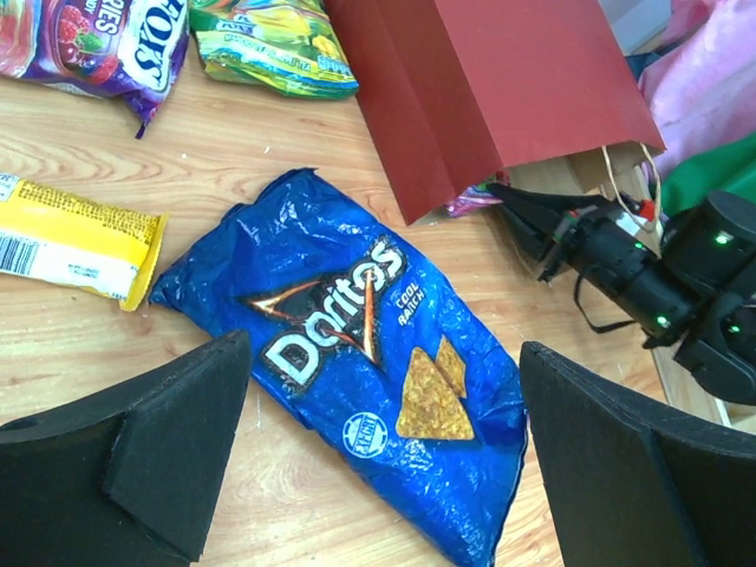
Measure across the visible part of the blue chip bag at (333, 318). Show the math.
Physical span ≈ 29.2 cm
Edges: (222, 221), (518, 478)
Span in the image = √((518 - 222)² + (478 - 221)²) = 392 px
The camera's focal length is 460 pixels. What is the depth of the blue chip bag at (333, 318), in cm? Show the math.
Distance = focal length · physical span / span in the image = 460 · 29.2 / 392 = 34.3 cm
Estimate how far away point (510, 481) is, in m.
0.353
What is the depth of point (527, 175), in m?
0.546
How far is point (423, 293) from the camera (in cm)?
36.9
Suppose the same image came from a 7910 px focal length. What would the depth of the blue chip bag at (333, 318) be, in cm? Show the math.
Distance = focal length · physical span / span in the image = 7910 · 29.2 / 392 = 589.2 cm
